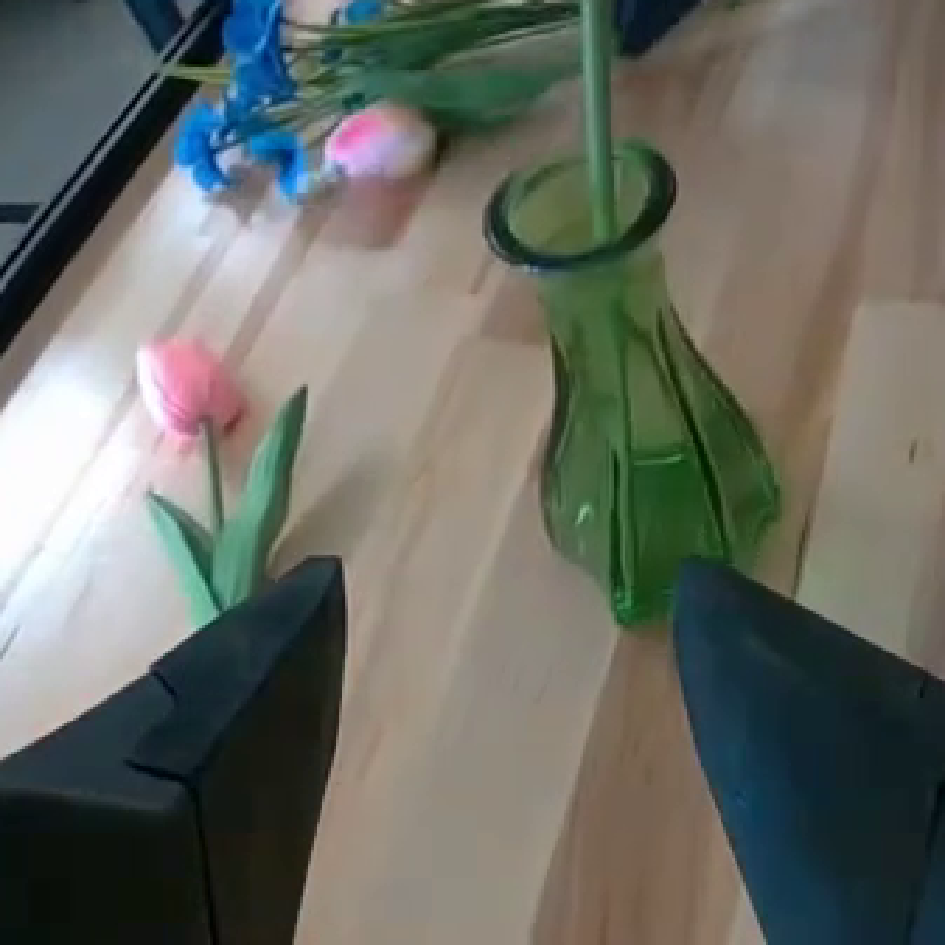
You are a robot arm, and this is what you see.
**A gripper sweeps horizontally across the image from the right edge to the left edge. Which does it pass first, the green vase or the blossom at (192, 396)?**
The green vase

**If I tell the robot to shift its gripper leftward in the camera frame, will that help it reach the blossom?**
Yes

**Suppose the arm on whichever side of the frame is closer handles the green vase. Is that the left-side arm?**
No

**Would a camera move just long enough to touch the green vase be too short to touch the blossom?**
Yes

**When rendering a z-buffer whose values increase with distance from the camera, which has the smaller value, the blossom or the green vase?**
The green vase

